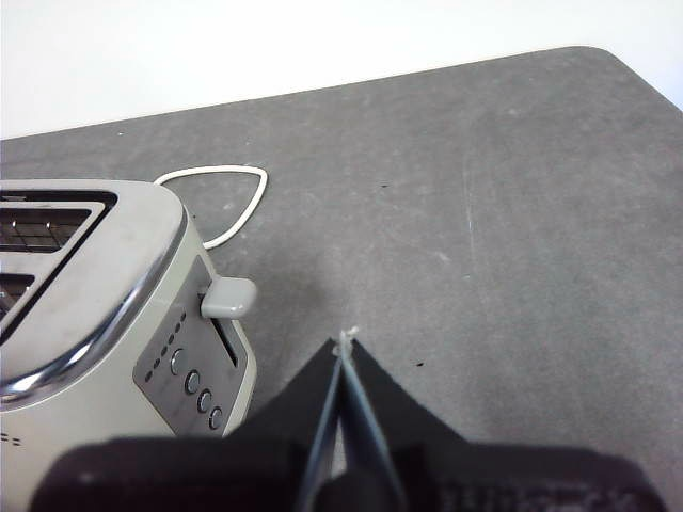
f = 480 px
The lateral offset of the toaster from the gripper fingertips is 102 millimeters to the left.
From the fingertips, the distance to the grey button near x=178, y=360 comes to 160 millimeters.
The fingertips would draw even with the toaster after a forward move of 75 millimeters.
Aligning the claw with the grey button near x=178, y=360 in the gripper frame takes 92 millimeters to the left and 75 millimeters down.
